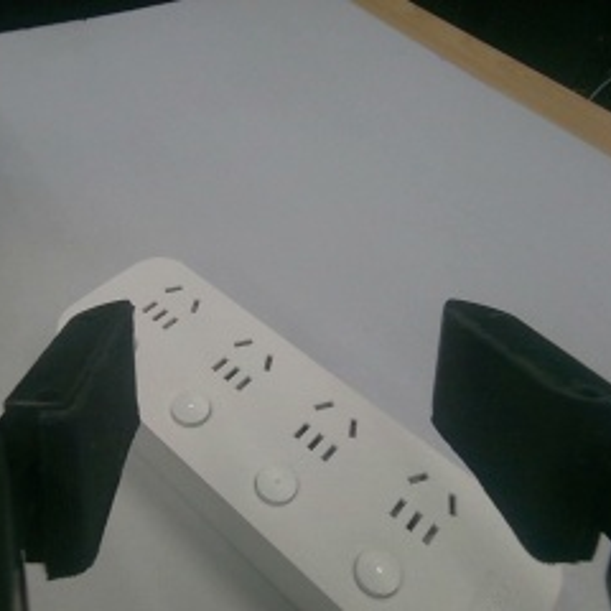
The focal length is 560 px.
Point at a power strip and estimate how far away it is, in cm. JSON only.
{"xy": [367, 525], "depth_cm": 18.5}
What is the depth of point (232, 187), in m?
0.351
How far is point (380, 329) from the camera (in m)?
0.282
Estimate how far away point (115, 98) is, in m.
0.415
